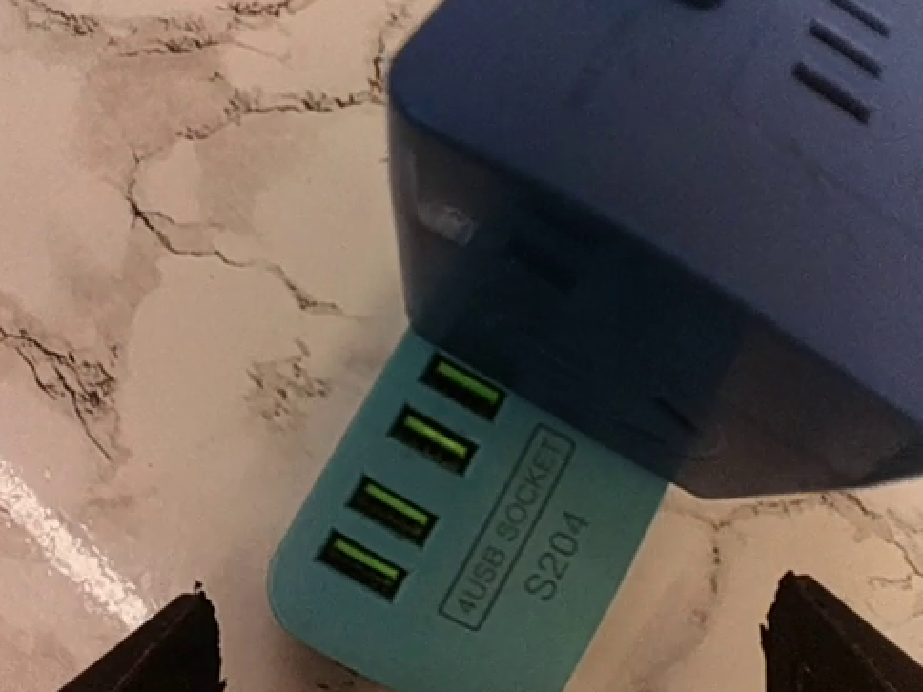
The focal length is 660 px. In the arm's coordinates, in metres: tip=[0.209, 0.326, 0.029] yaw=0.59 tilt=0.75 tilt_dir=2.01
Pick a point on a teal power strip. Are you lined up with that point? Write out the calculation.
Teal power strip: at (454, 555)
Spot straight below the gripper: (487, 637)
Gap right in the picture ≈ -0.005 m
Gap up in the picture ≈ 0.014 m
Picture right, in the arm's axes = (cos(yaw), sin(yaw)) = (cos(0.59), sin(0.59)) = (0.831, 0.556)
Picture up, in the arm's axes = (-sin(yaw), cos(yaw)) = (-0.556, 0.831)
Move = gap right × picture right + gap up × picture up = -0.005 × (0.831, 0.556) + 0.014 × (-0.556, 0.831) = (-0.012, 0.009) m
Target = tip + move = (0.209, 0.326) + (-0.012, 0.009) = (0.197, 0.335) m
Length of the move = √((-0.012)² + 0.009²) = 0.015 m
Lined up (within 0.02 m)? 0.015 < 0.02, so yes
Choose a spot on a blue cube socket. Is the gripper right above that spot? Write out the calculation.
Blue cube socket: at (710, 103)
Spot straight below the gripper: (487, 637)
Gap right in the picture ≈ 0.009 m
Gap up in the picture ≈ 0.051 m
Picture right, in the arm's axes = (cos(yaw), sin(yaw)) = (cos(0.59), sin(0.59)) = (0.831, 0.556)
Picture up, in the arm's axes = (-sin(yaw), cos(yaw)) = (-0.556, 0.831)
Move = gap right × picture right + gap up × picture up = 0.009 × (0.831, 0.556) + 0.051 × (-0.556, 0.831) = (-0.021, 0.047) m
Target = tip + move = (0.209, 0.326) + (-0.021, 0.047) = (0.188, 0.373) m
Length of the move = √((-0.021)² + 0.047²) = 0.051 m
Lined up (within 0.02 m)? 0.051 ≥ 0.02, so no
